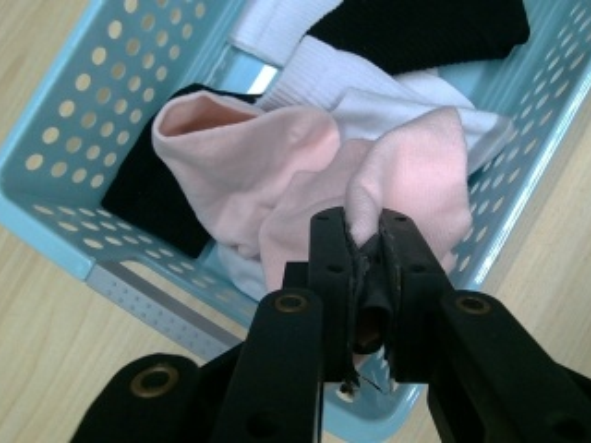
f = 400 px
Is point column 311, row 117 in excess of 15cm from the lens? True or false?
True.
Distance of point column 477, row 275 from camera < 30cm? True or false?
True.
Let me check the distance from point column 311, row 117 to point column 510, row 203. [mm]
I get 99mm.
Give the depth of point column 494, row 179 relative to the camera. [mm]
That's 195mm.
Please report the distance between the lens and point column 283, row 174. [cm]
Looks like 21.1cm.
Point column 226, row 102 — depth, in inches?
Roughly 7.4in from the viewpoint.
